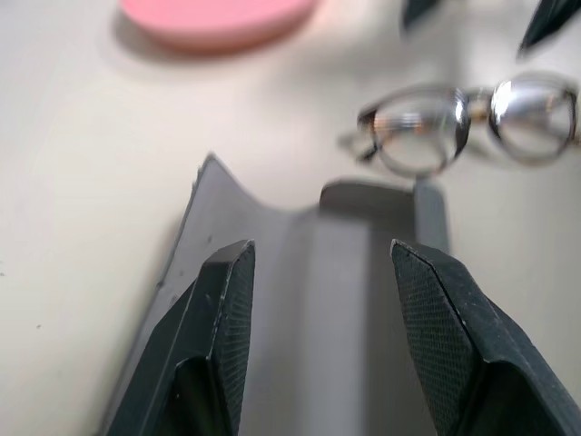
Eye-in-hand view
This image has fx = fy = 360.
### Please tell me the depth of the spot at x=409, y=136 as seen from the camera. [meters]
0.21 meters.

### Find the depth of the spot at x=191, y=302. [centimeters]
7 centimeters.

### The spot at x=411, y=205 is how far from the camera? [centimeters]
15 centimeters.

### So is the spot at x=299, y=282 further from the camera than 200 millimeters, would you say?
No.

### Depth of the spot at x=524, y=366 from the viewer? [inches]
2 inches.

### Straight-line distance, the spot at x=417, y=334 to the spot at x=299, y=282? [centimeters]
8 centimeters.

